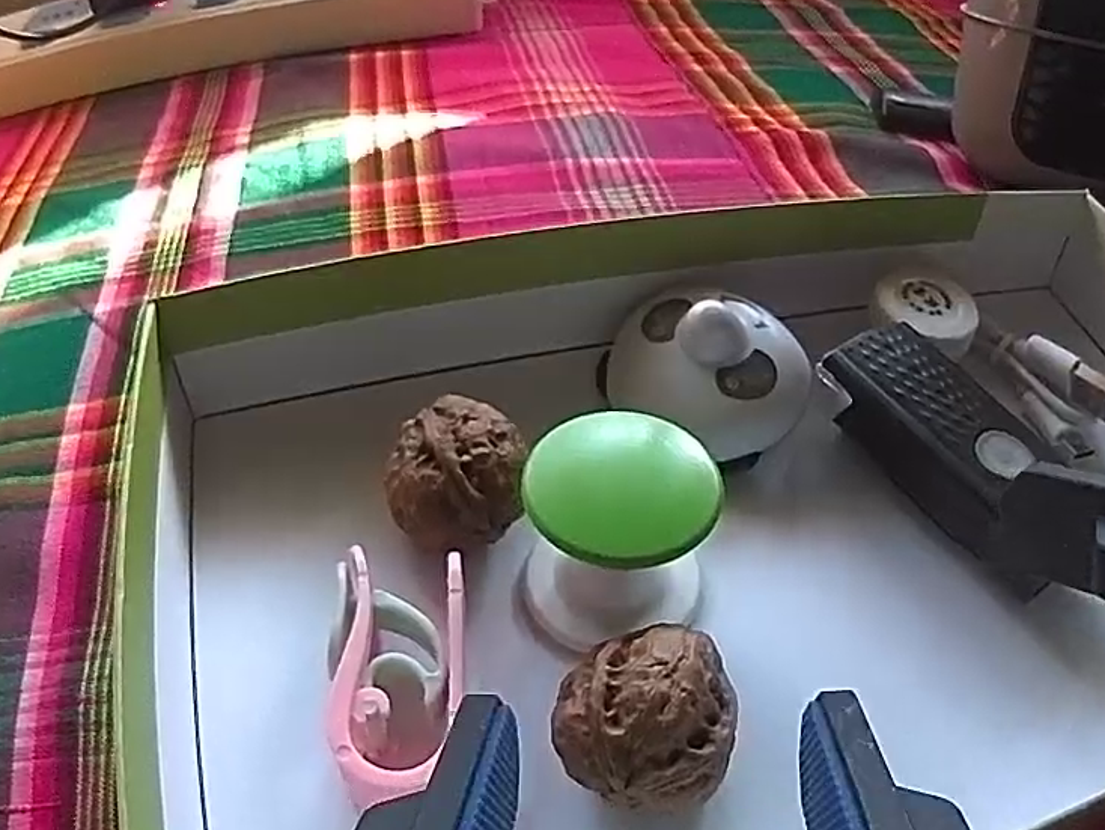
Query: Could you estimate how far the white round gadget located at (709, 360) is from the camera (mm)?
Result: ~190 millimetres.
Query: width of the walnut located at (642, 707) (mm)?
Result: ~27 millimetres.
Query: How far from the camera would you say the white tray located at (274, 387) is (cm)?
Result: ~19.4 centimetres.
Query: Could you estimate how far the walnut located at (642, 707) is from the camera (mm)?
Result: ~130 millimetres.
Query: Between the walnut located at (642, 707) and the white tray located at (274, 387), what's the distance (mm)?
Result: ~118 millimetres.
